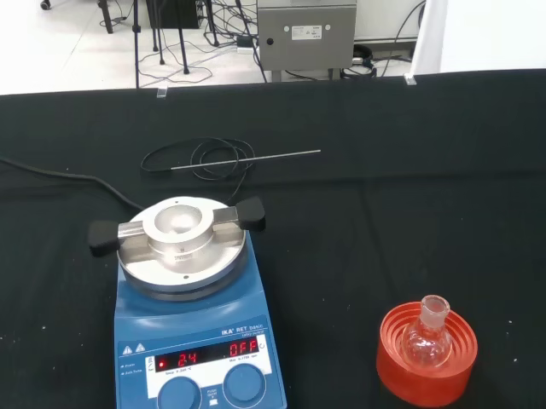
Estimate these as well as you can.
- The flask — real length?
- 7.4 cm
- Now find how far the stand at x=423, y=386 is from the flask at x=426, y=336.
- 4.6 cm
